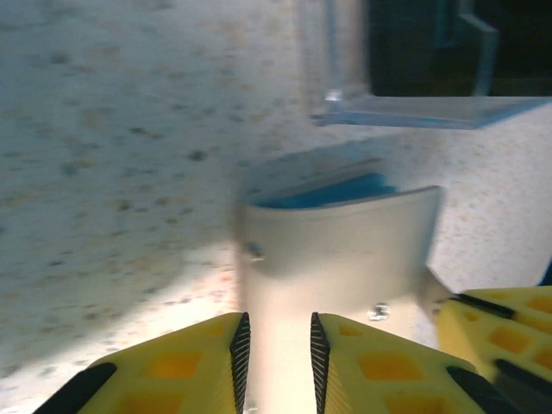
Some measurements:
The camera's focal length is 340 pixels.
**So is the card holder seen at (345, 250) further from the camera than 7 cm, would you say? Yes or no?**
Yes.

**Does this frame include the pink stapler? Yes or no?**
No.

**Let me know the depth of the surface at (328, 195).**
Around 12.5 cm.

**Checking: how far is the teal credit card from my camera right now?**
Around 12.7 cm.

